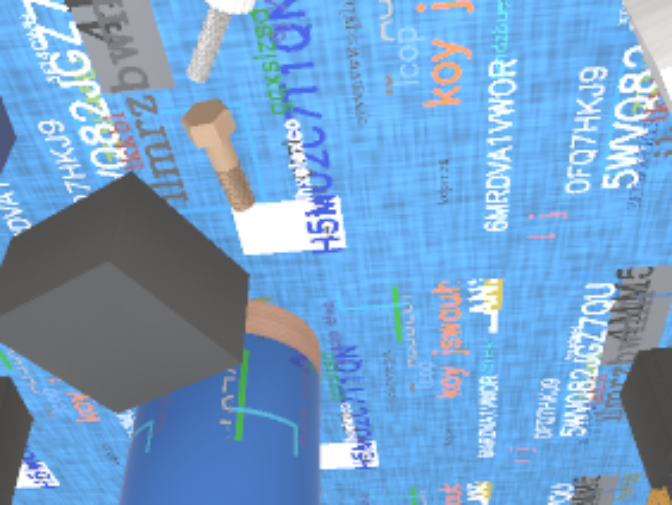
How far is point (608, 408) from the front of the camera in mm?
352

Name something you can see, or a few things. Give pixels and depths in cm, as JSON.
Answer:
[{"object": "block", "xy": [120, 298], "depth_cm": 23.2}, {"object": "bottle", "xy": [225, 501], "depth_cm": 24.2}]

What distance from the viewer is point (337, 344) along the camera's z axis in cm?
31.4

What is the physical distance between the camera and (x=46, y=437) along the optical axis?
36.5 centimetres

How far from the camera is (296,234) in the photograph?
26.7cm

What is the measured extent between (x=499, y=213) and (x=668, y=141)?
0.055m

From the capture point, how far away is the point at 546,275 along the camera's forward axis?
284 millimetres

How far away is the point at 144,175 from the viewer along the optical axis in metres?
0.245

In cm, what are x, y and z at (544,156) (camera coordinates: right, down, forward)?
(6.4, -3.0, 24.2)

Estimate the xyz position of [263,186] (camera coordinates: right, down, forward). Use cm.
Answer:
(-2.3, -2.1, 25.0)

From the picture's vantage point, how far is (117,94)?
0.728ft

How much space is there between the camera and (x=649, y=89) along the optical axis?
224 mm
